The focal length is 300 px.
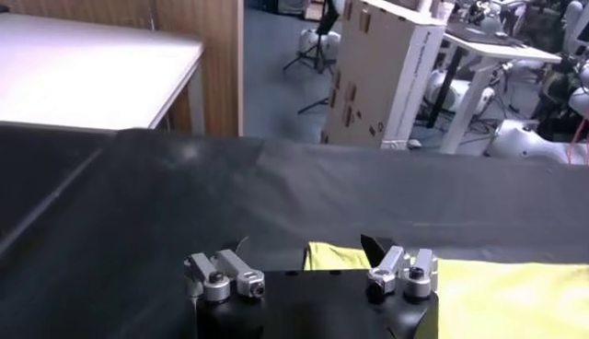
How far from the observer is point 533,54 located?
1.164 m

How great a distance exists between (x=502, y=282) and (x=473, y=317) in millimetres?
59

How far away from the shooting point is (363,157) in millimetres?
433

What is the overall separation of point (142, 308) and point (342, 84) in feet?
4.887

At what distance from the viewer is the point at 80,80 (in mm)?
561

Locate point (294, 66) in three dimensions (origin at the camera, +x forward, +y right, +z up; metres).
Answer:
(3.352, 0.002, 1.147)

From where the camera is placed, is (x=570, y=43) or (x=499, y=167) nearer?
(x=499, y=167)

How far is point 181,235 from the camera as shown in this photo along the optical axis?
28.7 cm

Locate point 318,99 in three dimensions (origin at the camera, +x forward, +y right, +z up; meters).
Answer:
(2.685, 0.214, 0.632)

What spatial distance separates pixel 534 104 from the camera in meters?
3.127

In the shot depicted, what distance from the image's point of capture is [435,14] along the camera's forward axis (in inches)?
61.96

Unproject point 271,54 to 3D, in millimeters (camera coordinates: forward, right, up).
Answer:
(3602, -273, 1376)

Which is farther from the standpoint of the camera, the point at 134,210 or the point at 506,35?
the point at 506,35

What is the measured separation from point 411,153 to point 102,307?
415 mm

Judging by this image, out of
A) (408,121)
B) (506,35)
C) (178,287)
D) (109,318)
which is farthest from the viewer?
(506,35)

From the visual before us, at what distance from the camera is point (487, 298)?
0.268 metres

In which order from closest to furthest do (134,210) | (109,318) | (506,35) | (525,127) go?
(109,318), (134,210), (506,35), (525,127)

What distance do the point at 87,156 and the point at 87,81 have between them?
28.0 centimetres

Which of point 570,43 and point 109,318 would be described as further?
point 570,43

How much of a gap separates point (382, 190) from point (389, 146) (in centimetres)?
85.8

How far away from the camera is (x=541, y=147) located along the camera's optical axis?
1722 mm

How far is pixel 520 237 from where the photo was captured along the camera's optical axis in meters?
0.338

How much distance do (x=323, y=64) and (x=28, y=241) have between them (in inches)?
135.19
